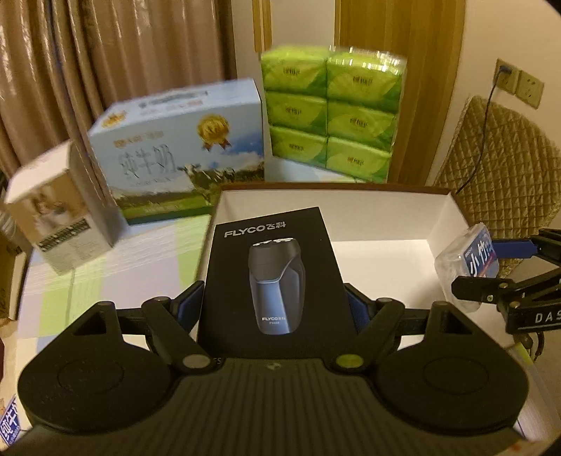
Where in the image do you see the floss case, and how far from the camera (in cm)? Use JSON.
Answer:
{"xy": [462, 259], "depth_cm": 16.2}

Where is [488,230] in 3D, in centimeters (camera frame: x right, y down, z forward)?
(66.3, 1.9, 60.7)

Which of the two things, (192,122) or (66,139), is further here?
(66,139)

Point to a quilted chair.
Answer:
(508,168)

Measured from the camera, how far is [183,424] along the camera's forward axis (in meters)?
0.038

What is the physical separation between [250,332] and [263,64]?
47.4 cm

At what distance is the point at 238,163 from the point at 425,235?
1.096 feet

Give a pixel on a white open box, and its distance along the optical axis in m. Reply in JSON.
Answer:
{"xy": [445, 218], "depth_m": 0.342}

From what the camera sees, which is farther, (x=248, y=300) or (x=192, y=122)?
(x=192, y=122)

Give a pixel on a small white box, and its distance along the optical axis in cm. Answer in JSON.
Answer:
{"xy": [52, 210], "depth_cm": 29.5}

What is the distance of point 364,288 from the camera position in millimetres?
352

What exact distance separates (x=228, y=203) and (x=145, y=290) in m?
0.186

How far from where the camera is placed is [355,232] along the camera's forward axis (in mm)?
395

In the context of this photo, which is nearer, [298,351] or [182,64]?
[298,351]

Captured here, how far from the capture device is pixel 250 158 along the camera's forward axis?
399mm

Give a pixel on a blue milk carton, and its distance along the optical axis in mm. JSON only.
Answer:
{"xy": [175, 150], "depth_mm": 364}

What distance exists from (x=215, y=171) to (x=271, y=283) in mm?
312

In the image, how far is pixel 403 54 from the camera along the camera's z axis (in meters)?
0.492

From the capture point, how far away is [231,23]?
3.058 ft

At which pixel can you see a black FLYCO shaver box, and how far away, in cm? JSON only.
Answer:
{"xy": [274, 274], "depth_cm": 13.0}

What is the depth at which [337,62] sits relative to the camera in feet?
1.204

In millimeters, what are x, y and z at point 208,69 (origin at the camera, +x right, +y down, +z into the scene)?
(-309, -731, 1060)

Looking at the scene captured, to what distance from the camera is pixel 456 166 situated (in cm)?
68.2
